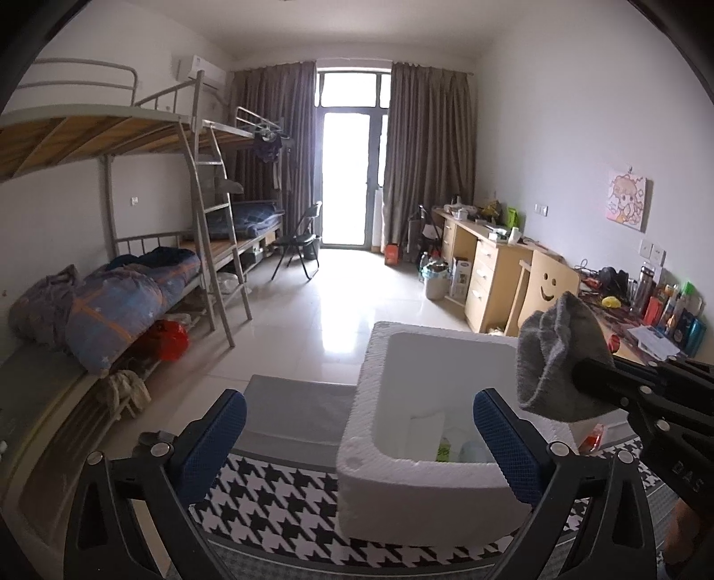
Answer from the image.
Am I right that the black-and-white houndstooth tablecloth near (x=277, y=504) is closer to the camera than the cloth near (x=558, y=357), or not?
no
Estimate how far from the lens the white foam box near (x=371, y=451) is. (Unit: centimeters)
14.9 centimeters
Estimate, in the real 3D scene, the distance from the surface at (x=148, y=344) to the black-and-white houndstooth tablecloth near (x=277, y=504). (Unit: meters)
1.556 meters
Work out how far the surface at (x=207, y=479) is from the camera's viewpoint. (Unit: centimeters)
6.8 centimeters
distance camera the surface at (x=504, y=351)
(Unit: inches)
10.0 inches
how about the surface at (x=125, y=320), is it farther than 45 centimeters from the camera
yes
